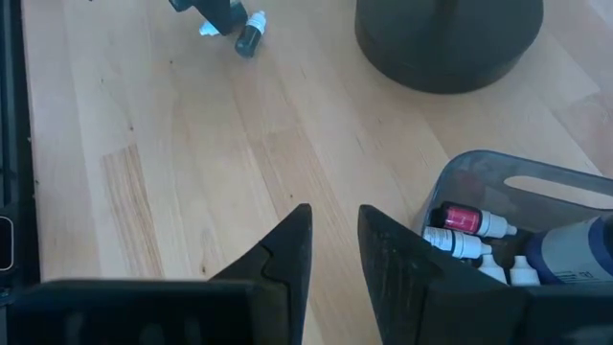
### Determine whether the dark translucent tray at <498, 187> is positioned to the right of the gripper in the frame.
yes

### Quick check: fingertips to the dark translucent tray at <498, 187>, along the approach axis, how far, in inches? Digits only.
2.9

